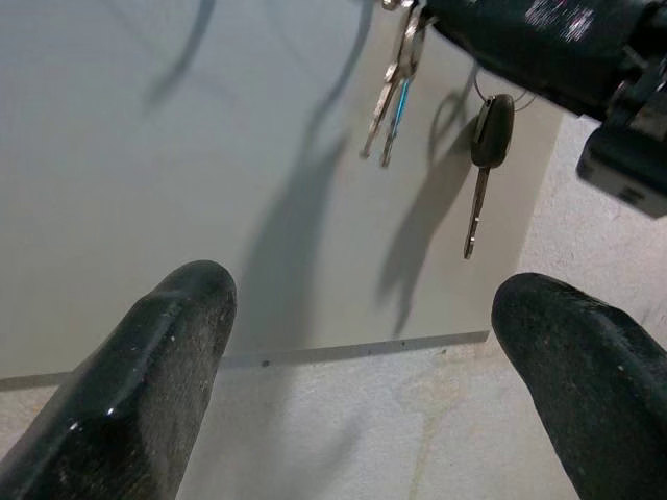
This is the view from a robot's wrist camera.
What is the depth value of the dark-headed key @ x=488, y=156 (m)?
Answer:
0.195m
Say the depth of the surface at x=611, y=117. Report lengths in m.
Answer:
0.111m
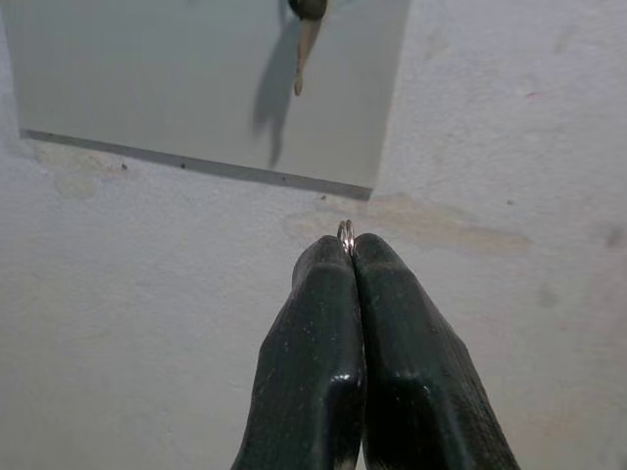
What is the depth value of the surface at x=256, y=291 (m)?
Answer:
0.351m
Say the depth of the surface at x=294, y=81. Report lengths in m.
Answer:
0.273m
